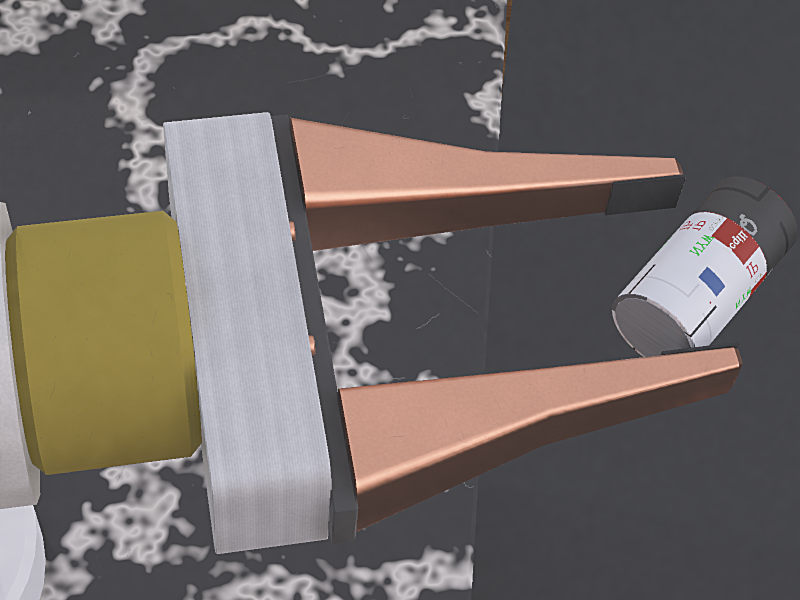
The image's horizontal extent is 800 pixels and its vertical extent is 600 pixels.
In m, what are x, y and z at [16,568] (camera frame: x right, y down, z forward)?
(-0.159, 0.111, 0.744)

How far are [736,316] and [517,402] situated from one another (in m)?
1.586

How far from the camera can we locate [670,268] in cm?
46.1

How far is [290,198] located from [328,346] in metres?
0.046

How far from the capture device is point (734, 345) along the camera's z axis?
45.5cm

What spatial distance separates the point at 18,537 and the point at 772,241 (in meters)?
0.398

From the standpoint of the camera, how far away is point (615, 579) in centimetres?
180.2

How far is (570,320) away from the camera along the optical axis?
6.493 ft

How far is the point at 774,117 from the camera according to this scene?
215.3 cm

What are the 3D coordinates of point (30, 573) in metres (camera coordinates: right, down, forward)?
(-0.154, 0.114, 0.748)

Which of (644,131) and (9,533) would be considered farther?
(644,131)

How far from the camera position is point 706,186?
209.1cm

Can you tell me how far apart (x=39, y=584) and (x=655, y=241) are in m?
1.366

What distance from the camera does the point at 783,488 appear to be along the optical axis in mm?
1866

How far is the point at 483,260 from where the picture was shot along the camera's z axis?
882mm

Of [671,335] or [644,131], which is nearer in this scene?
[671,335]

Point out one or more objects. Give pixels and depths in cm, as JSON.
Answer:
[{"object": "battery", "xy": [706, 269], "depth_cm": 46.0}]

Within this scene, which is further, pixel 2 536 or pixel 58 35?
pixel 58 35
